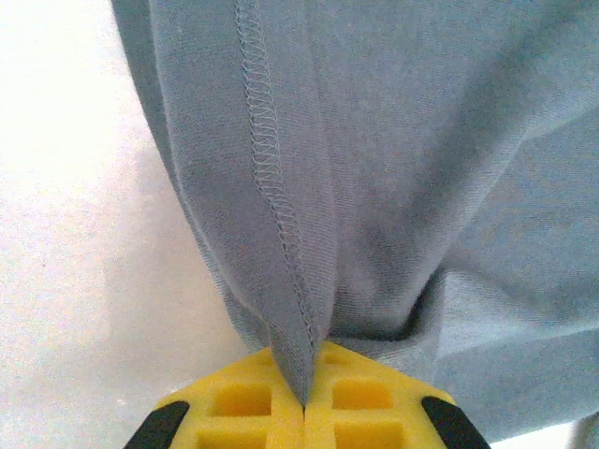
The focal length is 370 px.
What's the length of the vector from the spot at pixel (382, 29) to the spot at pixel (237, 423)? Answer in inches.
3.7 inches.
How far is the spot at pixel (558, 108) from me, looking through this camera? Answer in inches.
4.1 inches.
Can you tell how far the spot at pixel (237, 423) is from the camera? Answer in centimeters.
5.9 centimeters.
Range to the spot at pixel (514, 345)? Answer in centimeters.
12.1 centimeters.
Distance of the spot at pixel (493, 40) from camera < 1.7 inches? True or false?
False.
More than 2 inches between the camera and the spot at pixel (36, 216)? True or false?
True.
